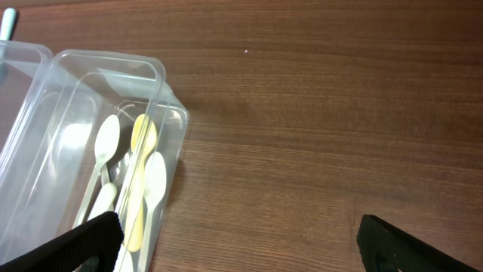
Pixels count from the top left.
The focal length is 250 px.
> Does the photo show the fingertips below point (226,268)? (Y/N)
N.
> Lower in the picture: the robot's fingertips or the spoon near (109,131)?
In the picture, the robot's fingertips appear lower than the spoon near (109,131).
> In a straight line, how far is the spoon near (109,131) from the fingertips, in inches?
Roughly 10.5 inches.
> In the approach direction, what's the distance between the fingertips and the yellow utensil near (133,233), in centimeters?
About 13.0 centimeters, forward only.
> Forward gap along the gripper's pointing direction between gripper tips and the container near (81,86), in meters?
0.210 meters from the fingertips.
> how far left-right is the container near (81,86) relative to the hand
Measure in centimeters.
It's 18.7 centimeters to the left.
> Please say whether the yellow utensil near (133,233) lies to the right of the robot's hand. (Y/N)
N
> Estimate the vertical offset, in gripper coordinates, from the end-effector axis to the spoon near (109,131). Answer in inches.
Shift 2.0 inches down.
